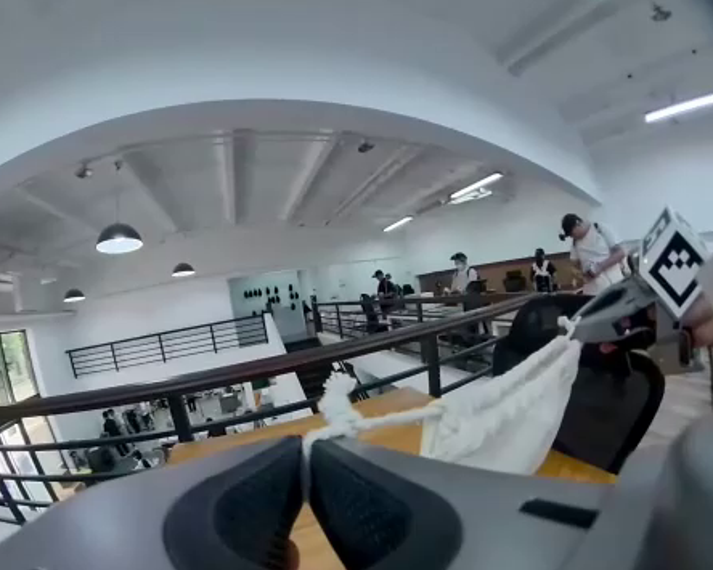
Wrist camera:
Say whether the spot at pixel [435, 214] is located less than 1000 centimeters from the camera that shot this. Yes.
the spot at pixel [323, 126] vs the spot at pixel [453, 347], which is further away The spot at pixel [453, 347].
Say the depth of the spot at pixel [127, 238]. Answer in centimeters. 173 centimeters.
